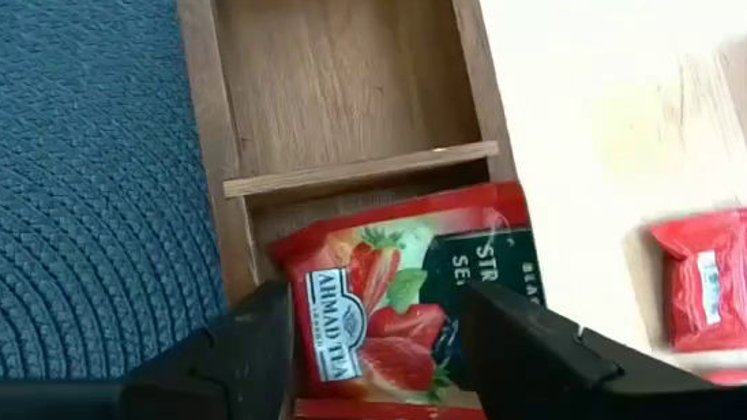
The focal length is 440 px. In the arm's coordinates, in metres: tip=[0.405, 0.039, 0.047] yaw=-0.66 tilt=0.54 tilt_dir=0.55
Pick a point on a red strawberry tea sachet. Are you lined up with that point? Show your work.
Red strawberry tea sachet: pixel (409, 312)
Where the gripper would land: (344, 284)
Gap right in the image ≈ 0.020 m
Gap up in the image ≈ -0.010 m
Image right, in the arm's axes = (cos(yaw), sin(yaw)) = (cos(-0.66), sin(-0.66)) = (0.790, -0.613)
Image up, in the arm's axes = (-sin(yaw), cos(yaw)) = (0.613, 0.790)
Move = gap right * image right + gap up * image up = 0.020 * (0.790, -0.613) + (-0.010) * (0.613, 0.790) = (0.010, -0.020) m
Goal = tip + move = (0.405, 0.039) + (0.010, -0.020) = (0.415, 0.019) m
Length of the move = sqrt(0.010^2 + (-0.020)^2) = 0.022 m
Lined up (within 0.02 m)? 0.022 >= 0.02, so no
